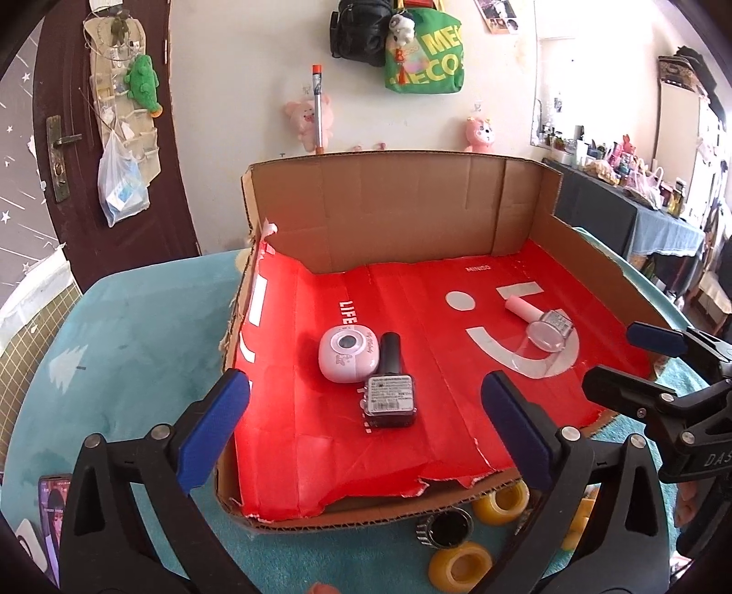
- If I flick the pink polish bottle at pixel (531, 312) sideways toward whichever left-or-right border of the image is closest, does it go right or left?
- right
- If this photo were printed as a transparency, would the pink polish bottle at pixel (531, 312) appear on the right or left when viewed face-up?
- right
